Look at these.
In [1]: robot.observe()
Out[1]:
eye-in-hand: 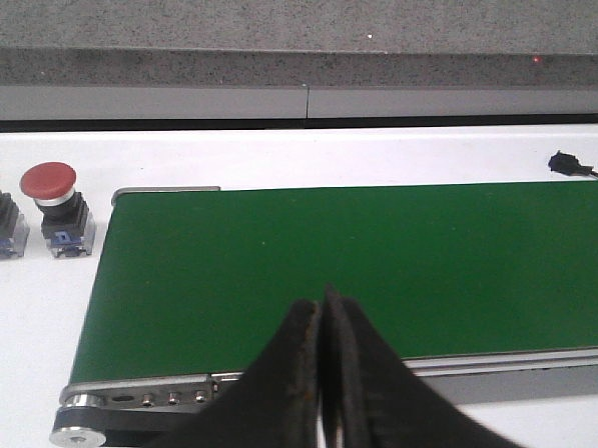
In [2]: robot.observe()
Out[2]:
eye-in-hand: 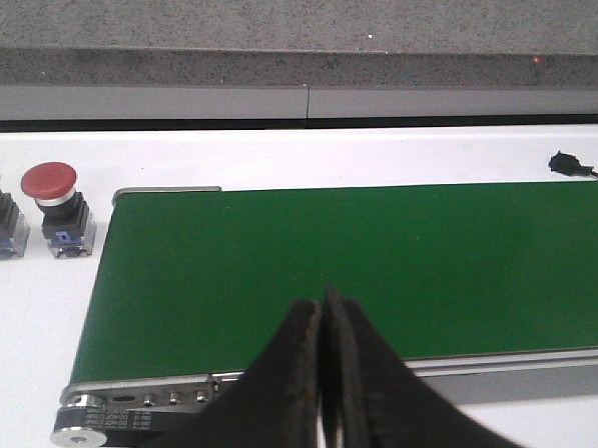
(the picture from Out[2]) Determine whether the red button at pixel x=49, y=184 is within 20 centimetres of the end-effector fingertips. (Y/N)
N
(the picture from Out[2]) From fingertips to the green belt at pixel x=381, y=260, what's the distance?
23.5 centimetres
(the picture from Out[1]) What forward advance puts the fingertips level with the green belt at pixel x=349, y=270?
20.9 centimetres
